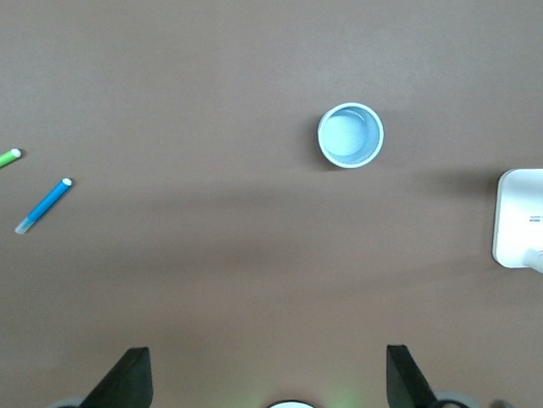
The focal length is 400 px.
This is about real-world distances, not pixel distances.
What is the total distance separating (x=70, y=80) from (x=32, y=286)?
37.1cm

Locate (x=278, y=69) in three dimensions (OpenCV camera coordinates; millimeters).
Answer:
(12, -211, 631)

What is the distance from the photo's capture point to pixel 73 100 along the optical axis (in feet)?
2.184

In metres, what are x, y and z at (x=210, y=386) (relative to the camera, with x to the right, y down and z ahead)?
(-0.114, 0.343, 0.754)

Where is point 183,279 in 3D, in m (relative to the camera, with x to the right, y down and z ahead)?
(-0.154, 0.132, 0.714)

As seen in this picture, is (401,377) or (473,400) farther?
(473,400)

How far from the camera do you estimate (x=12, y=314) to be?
0.753m

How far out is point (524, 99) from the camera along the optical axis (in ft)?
2.000

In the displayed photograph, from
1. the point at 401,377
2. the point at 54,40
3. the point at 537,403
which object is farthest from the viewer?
the point at 537,403

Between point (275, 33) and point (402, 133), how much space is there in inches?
10.01

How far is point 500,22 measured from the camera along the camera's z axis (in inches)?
23.25

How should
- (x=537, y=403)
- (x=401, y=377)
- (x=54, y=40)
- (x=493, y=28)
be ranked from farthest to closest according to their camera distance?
1. (x=537, y=403)
2. (x=54, y=40)
3. (x=493, y=28)
4. (x=401, y=377)

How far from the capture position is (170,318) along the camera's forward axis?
73.1 cm

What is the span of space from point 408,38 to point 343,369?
0.577 meters

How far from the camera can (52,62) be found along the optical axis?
0.656m

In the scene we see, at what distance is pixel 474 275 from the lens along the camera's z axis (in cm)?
67.3

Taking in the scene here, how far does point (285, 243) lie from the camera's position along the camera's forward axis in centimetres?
68.7

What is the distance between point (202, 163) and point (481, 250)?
0.496 metres

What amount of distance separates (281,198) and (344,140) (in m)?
0.141

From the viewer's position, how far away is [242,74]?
637 mm

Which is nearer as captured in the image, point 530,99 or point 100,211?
point 530,99

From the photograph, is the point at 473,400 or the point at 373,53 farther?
the point at 473,400

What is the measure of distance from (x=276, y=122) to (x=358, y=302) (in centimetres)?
34.2
